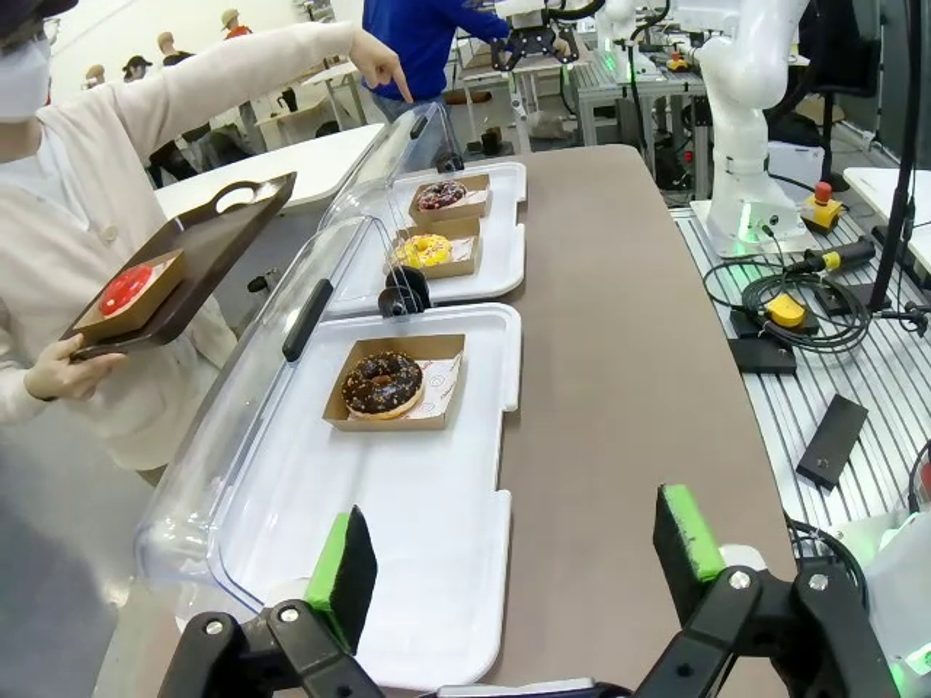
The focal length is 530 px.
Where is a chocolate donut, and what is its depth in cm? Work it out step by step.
Pixel: (383, 388)
Endpoints: (344, 386), (422, 386)
Size in pixels = 422 − 344 = 78 px
True size ≈ 9.0 cm
Distance = focal length × true size / size in pixels = 530 × 9.0 / 78 = 61.2 cm
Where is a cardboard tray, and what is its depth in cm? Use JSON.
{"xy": [441, 348], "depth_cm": 62.4}
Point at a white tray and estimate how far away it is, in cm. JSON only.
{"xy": [425, 486], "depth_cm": 49.5}
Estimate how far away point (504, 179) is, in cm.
98.0
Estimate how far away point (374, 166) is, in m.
0.675
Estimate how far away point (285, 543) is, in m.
0.475
